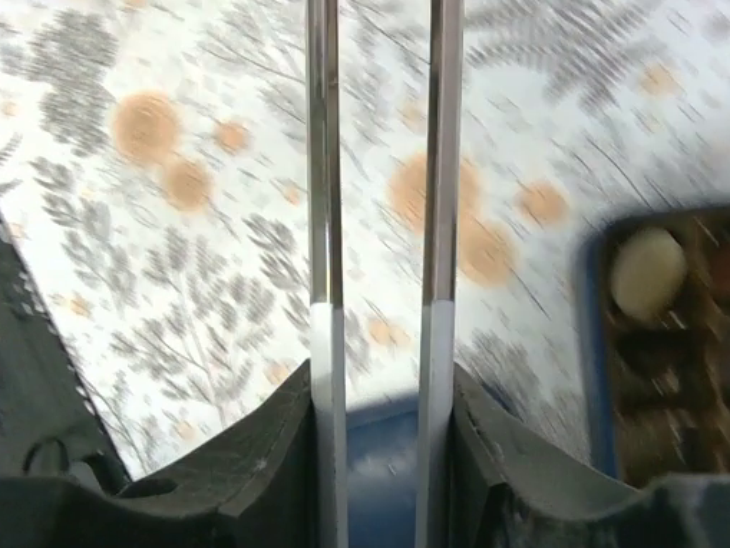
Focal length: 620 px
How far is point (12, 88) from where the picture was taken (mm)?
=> about 383 mm
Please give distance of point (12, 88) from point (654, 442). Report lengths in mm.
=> about 403 mm
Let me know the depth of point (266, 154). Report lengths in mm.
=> about 347 mm
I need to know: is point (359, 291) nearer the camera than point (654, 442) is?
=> no
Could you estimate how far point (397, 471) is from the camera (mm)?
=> about 324 mm
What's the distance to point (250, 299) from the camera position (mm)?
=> about 347 mm
